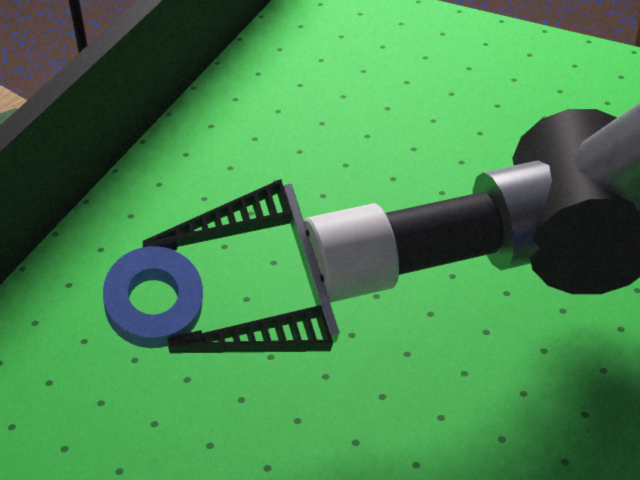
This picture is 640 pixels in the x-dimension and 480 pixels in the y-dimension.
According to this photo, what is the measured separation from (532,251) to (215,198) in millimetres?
320

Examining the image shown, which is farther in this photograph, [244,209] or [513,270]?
[513,270]

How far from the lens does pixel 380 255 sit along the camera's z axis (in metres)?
0.79

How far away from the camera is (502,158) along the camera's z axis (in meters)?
1.07

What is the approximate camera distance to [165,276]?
31.27 inches

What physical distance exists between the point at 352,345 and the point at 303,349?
13.0 cm

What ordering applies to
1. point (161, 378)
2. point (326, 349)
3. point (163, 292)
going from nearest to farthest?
point (326, 349), point (161, 378), point (163, 292)

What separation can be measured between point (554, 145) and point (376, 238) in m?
0.15

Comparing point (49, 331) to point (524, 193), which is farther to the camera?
point (49, 331)

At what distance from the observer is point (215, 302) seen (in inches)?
37.36

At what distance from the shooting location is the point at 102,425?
863 millimetres

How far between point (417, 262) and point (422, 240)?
0.052 ft

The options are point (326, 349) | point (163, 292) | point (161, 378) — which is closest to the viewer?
point (326, 349)

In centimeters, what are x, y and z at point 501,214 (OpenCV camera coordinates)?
(12.2, -1.7, 82.2)

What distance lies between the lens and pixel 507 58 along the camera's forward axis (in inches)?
46.49

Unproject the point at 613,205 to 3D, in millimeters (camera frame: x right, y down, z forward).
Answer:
(190, -22, 796)

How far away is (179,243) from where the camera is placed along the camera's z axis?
0.81 meters

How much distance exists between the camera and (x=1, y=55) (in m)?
2.66

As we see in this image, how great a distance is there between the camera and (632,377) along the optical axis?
0.88 metres

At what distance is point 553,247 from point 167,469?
11.83 inches

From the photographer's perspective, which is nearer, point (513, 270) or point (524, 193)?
point (524, 193)

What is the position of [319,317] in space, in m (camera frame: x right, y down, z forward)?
(0.000, 0.050, 0.792)

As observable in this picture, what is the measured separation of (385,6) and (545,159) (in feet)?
1.52
